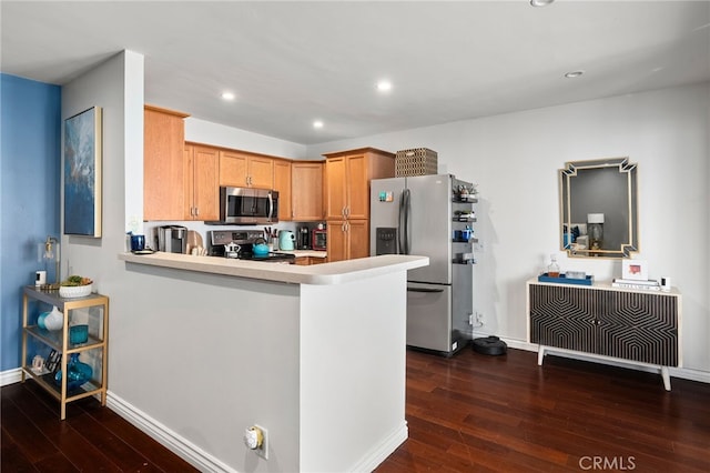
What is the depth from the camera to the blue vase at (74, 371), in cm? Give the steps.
Edges: (59, 385), (83, 362)
Physical size across the line of sight: about 24.3 cm
Apparent size = sqrt((83 - 59)^2 + (385 - 362)^2) = 33 px
Focal length: about 390 px
Depth = focal length * physical size / apparent size = 390 * 24.3 / 33 = 287.2 cm
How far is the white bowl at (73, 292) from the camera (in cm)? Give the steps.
Edges: (58, 293), (92, 290)
Physical size across the line of sight: about 23.6 cm
Apparent size = sqrt((92 - 58)^2 + (293 - 290)^2) = 34 px
Depth = focal length * physical size / apparent size = 390 * 23.6 / 34 = 270.7 cm
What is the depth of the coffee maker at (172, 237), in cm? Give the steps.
Edges: (157, 239), (187, 239)
Physical size across the line of sight: about 30.2 cm
Apparent size = 187 - 157 = 30 px
Depth = focal length * physical size / apparent size = 390 * 30.2 / 30 = 392.6 cm
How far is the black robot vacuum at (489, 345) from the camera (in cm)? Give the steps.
Edges: (471, 345), (507, 345)
Physical size across the line of sight: about 36.9 cm
Apparent size = 507 - 471 = 36 px
Depth = focal length * physical size / apparent size = 390 * 36.9 / 36 = 399.8 cm
